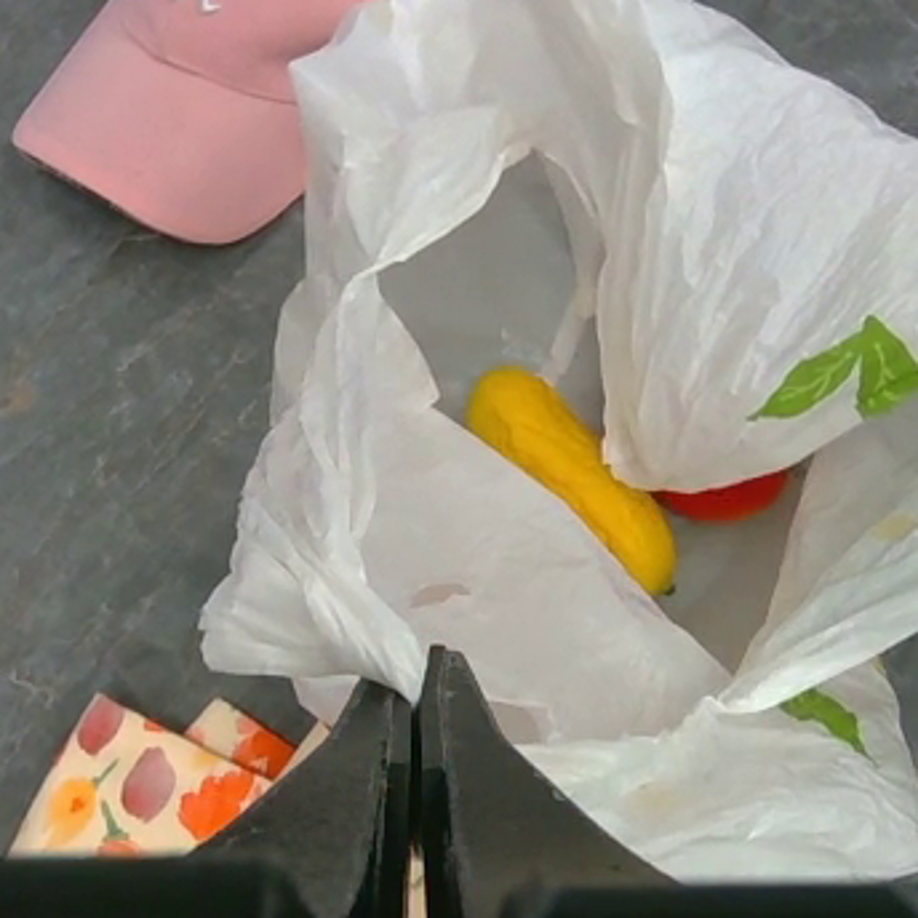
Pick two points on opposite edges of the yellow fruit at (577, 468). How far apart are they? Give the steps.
True size ≈ 11.1 cm
Endpoints: (481, 380), (676, 558)
Size in the image = √((676 − 481)² + (558 − 380)²) = 264 px
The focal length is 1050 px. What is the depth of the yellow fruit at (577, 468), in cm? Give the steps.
Depth = focal length × true size ÷ size in the image = 1050 × 11.1 ÷ 264 = 44.1 cm
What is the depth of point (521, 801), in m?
0.093
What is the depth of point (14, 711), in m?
0.447
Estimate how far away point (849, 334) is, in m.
0.299
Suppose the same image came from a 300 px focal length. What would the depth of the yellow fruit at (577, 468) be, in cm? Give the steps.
Depth = focal length × true size ÷ size in the image = 300 × 11.1 ÷ 264 = 12.6 cm
